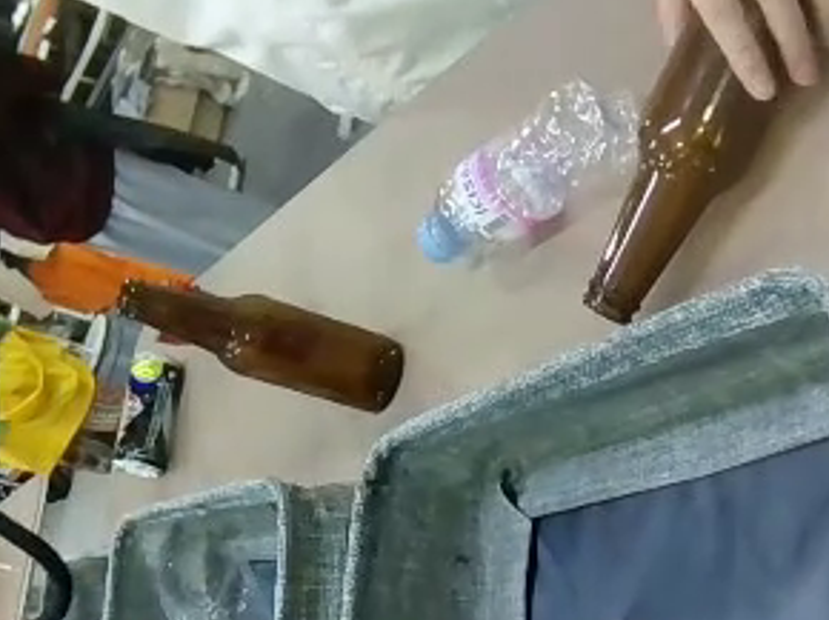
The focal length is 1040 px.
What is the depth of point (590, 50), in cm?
57.7
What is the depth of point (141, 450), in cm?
110.3
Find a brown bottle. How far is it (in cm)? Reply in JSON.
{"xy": [275, 344], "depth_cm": 66.1}
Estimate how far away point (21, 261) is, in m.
2.92
